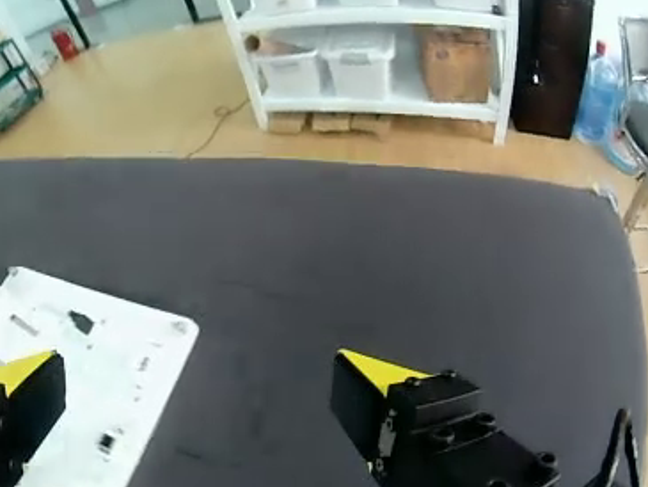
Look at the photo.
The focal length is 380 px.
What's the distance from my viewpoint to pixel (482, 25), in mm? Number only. 1093
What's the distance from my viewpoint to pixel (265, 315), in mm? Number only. 333
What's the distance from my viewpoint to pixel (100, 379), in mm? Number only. 288
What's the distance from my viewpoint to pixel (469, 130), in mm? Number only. 1486
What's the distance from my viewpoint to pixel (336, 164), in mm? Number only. 444
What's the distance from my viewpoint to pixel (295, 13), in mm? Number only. 1199
